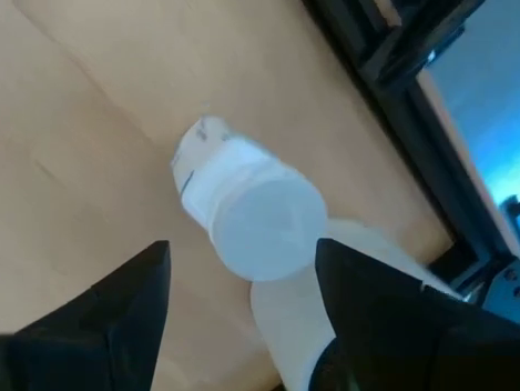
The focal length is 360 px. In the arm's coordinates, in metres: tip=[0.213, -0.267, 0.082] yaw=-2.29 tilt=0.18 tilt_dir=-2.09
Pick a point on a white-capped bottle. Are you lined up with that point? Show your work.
White-capped bottle: pixel (248, 211)
Spot straight below the gripper: (244, 260)
Offset right in the image: about -0.002 m
Offset up in the image: about 0.019 m
Image right, in the arm's axes = (cos(yaw), sin(yaw)) = (cos(-2.29), sin(-2.29)) = (-0.659, -0.752)
Image up, in the arm's axes = (-sin(yaw), cos(yaw)) = (0.752, -0.659)
Move = offset right * image right + offset up * image up = -0.002 * (-0.659, -0.752) + 0.019 * (0.752, -0.659) = (0.016, -0.011) m
Goal = tip + move = (0.213, -0.267) + (0.016, -0.011) = (0.229, -0.278) m
Distance to move = sqrt(0.016^2 + (-0.011)^2) = 0.019 m
Lined up (within 0.02 m)? 0.019 < 0.02, so yes
